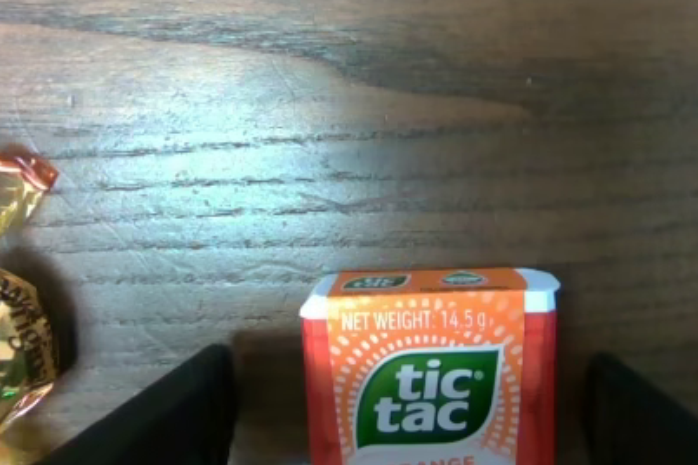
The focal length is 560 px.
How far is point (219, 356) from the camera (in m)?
0.10
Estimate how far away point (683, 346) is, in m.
0.10
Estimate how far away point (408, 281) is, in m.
0.09
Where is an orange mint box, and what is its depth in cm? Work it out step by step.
Position in the image: (429, 340)
Edges: (306, 379), (554, 379)
Span in the image = 554 - 306 = 248 px
Real span ≈ 3.7 cm
Depth = focal length × real span / span in the image = 560 × 3.7 / 248 = 8.4 cm
